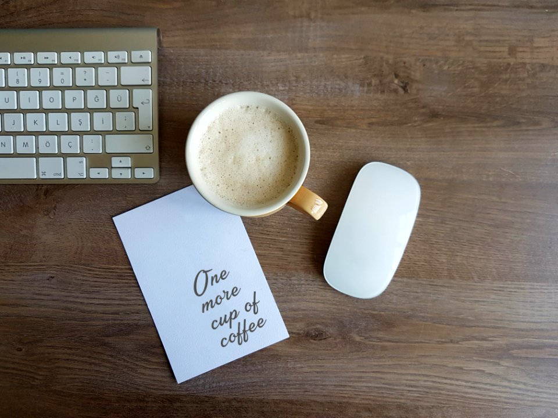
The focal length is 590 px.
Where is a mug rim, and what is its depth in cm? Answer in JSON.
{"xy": [196, 169], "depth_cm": 45.3}
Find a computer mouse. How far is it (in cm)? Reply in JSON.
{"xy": [372, 231], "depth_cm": 48.7}
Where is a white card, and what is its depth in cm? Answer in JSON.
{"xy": [209, 297], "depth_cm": 50.9}
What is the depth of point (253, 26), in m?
0.50
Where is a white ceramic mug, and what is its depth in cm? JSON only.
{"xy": [296, 187], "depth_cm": 44.4}
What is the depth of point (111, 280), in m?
0.51
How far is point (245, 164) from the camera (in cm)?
46.0
